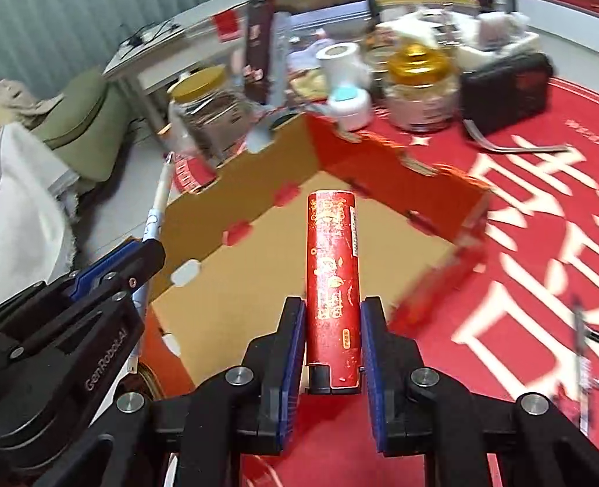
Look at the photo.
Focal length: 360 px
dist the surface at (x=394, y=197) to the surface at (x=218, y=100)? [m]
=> Around 0.388 metres.
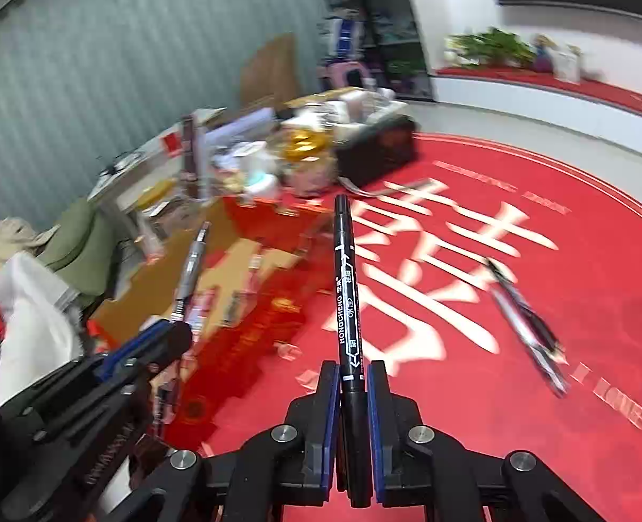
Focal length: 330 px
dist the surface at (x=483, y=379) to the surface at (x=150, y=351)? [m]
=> Around 0.255 metres.
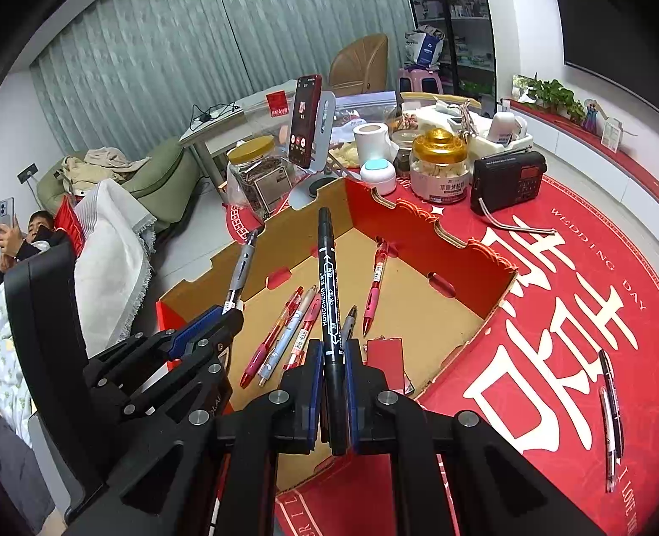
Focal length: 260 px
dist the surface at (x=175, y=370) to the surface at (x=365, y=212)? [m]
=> Around 0.291 metres.
